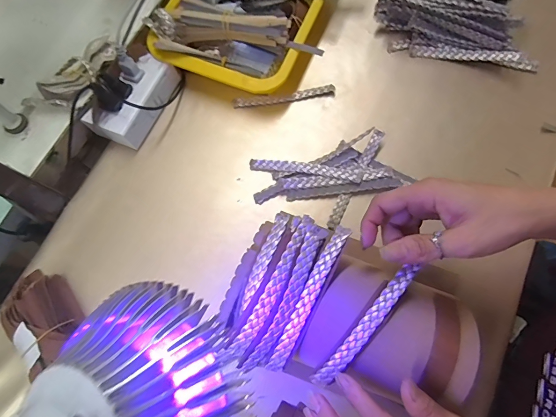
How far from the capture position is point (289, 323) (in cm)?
28.3

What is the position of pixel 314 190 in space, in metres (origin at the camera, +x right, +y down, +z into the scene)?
(0.044, -0.022, 0.424)

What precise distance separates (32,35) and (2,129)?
146 mm

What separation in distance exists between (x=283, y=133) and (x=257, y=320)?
0.851ft

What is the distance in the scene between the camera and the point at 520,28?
1.461 feet

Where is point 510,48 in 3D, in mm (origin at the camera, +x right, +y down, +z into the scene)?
(292, -201, 442)

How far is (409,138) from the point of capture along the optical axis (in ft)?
1.470

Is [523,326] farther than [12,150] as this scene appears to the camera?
No

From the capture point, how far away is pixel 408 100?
18.02 inches

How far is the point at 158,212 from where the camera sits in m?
0.446

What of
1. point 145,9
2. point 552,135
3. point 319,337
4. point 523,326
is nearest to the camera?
point 319,337

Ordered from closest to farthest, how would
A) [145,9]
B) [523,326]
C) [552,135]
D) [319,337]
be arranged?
[319,337]
[523,326]
[552,135]
[145,9]

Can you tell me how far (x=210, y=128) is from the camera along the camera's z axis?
46.4cm

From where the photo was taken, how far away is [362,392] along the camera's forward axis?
0.258 m

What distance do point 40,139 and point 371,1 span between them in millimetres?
480

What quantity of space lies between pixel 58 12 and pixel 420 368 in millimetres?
618

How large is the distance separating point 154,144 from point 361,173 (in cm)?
27.0

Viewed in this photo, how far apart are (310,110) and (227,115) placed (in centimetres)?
11.0

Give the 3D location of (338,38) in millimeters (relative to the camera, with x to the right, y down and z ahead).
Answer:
(85, -238, 492)

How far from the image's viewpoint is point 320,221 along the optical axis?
416mm

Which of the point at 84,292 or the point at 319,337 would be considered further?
the point at 84,292

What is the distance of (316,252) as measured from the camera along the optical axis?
0.292 meters
